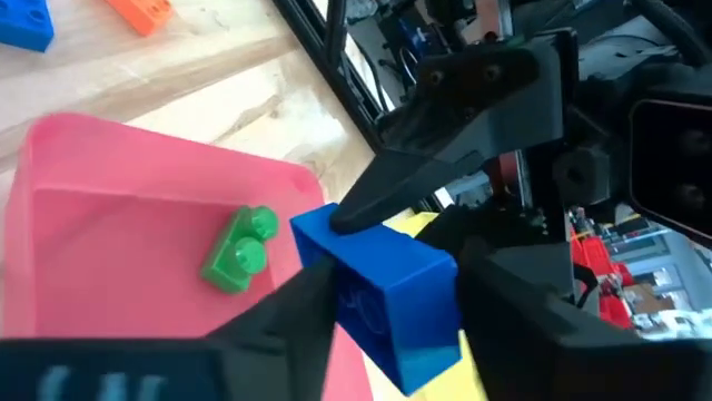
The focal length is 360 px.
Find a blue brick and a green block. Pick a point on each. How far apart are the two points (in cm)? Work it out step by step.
Blue brick: pixel (398, 315), depth ≈ 8.6 cm
Green block: pixel (236, 262), depth ≈ 26.2 cm
Difference in the image plane ≈ 10.0 cm
Depth difference = 26.2 − 8.6 = 17.6 cm
Total distance = √(difference in the image plane² + depth difference²) = √(10.0² + 17.6²) = 20.2 cm
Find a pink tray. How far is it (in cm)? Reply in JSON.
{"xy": [127, 195], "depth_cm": 23.7}
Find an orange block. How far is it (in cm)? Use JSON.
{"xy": [145, 17], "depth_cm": 28.9}
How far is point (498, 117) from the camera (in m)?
0.119
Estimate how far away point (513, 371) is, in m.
0.070
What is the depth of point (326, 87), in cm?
52.8
